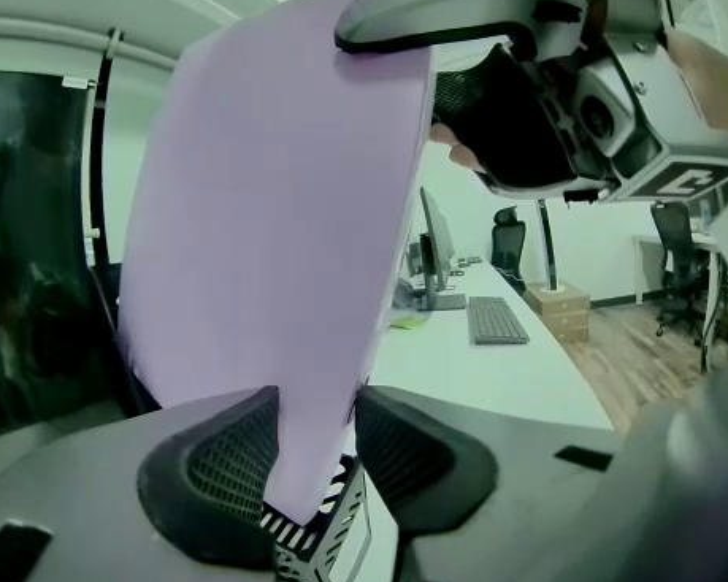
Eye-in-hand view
**Question:** what is distance of pixel (505, 287) to the camera
(Unit: inches) Round it. Return JSON.
**Answer:** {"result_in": 42}

**Question:** I want to know how far pixel (419, 438) is from the camera. (Unit: inches) Round it. Return JSON.
**Answer:** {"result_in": 3}

**Question:** Can you tell how far pixel (259, 141) is from the camera (inches)? Round it. Return JSON.
**Answer:** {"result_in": 4}

